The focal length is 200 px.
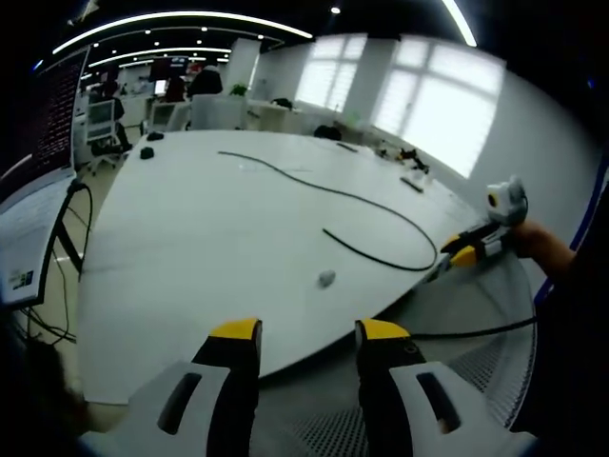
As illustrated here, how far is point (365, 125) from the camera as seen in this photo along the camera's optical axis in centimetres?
254.7

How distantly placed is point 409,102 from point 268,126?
2.662 meters

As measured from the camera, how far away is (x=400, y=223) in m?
0.636

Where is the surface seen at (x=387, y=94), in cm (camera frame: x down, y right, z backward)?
(-191.7, 112.9, -222.2)

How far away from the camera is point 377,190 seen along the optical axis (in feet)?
2.686

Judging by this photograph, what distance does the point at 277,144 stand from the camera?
971 millimetres

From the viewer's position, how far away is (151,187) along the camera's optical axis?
0.425 m

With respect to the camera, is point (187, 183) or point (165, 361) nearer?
point (165, 361)

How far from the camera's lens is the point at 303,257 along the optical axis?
39.1cm

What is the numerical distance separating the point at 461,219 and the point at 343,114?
8.751ft

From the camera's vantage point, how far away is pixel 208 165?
1.977ft

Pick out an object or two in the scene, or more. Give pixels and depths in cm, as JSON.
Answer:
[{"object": "table", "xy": [181, 239], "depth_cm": 33.3}]

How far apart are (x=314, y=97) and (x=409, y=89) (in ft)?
6.493

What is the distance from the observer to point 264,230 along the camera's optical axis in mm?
423

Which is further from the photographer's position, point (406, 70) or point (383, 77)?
point (383, 77)

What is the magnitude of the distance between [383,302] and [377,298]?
0.016 metres

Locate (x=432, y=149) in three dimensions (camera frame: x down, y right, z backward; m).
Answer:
(-0.989, 1.517, -1.974)
